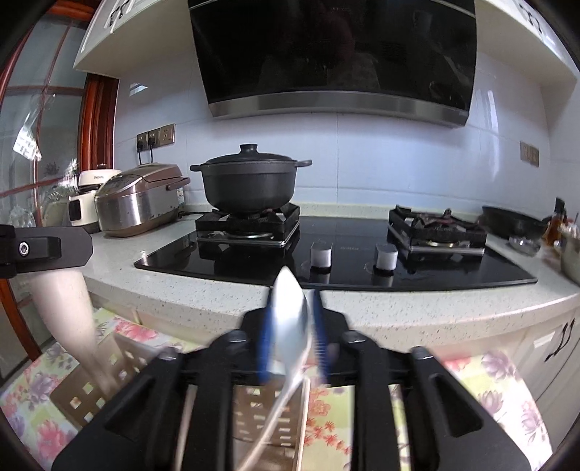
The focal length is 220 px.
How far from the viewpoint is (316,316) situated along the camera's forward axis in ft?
0.313

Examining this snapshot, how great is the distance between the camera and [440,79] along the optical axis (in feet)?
1.430

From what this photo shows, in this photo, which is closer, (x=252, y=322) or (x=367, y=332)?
(x=252, y=322)

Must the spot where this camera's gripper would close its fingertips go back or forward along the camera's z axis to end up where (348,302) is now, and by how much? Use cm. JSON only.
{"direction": "forward", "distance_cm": 13.3}

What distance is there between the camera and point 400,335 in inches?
8.38

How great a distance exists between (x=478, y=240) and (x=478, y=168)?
1.645ft

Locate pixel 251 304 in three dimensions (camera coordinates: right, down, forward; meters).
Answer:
(-0.049, 0.079, 0.262)

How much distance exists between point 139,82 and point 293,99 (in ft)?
2.876

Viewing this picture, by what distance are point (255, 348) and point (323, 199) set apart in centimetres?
74.1

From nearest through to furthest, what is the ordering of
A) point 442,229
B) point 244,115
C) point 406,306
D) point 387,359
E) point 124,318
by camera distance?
1. point 387,359
2. point 406,306
3. point 124,318
4. point 442,229
5. point 244,115

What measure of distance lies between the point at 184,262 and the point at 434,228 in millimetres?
495

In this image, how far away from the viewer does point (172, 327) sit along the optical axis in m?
0.300

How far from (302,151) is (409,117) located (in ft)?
1.344

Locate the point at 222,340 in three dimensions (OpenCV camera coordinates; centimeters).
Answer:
(-2.6, 3.8, 7.5)

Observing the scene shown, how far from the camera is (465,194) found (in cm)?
66.5

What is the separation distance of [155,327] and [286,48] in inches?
29.75

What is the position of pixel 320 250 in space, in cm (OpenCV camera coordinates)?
(4.3, 1.6, 32.6)

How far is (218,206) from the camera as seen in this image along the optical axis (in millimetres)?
485

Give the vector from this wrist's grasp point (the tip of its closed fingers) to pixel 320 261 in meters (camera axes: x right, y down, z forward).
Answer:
(0.041, -0.004, 0.199)

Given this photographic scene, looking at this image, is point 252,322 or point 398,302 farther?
point 398,302

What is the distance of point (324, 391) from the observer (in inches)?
8.96

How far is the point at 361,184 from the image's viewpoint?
741mm

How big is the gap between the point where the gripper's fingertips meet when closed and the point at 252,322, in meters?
0.044

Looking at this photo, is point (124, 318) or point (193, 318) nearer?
point (193, 318)

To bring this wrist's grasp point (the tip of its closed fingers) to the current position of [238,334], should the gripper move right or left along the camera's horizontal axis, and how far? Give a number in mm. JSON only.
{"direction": "left", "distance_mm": 21}

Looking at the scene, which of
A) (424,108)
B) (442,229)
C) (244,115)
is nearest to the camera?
(442,229)

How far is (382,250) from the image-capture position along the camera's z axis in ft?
1.035
